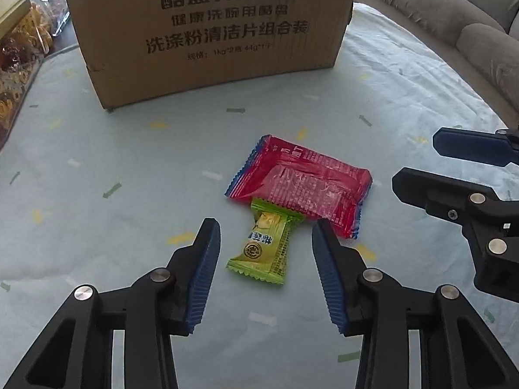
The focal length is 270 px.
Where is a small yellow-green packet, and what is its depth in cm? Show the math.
Location: (265, 253)
Edge pixels: (253, 277), (279, 206)
Span in pixels = sqrt((279 - 253)^2 + (277 - 206)^2) = 76 px
Physical span: about 4.1 cm
Depth = focal length * physical span / span in pixels = 270 * 4.1 / 76 = 14.6 cm
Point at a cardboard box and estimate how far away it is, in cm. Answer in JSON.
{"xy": [178, 3], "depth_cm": 15.7}
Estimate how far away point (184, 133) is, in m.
0.195
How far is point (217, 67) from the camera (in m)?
0.216
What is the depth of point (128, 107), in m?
0.209
